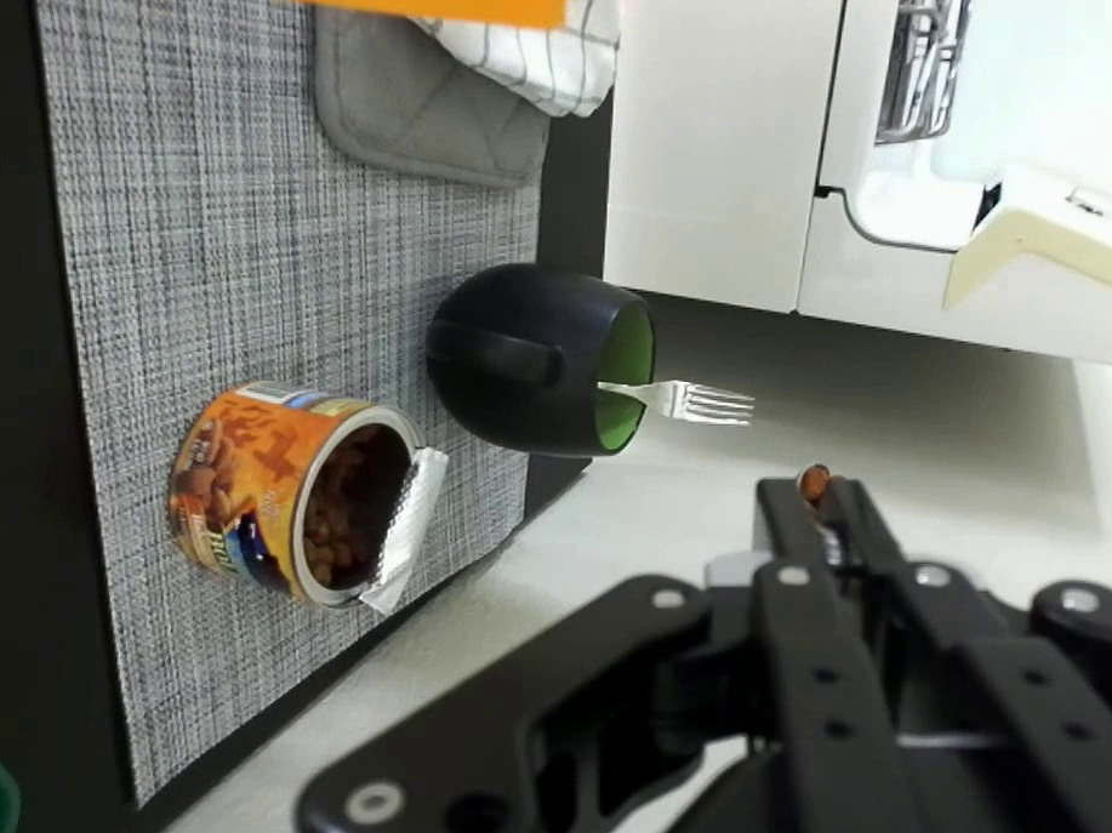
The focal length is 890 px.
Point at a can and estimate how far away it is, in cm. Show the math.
Position in the image: (296, 452)
Edges: (181, 447), (389, 519)
Size in pixels = √((389 - 181)² + (519 - 447)²) = 220 px
True size ≈ 8.7 cm
Distance = focal length · true size / size in pixels = 890 · 8.7 / 220 = 35.2 cm
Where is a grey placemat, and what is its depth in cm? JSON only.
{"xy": [269, 258], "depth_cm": 36.8}
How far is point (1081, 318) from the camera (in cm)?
70.2
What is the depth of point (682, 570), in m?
0.638
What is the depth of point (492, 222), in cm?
52.5
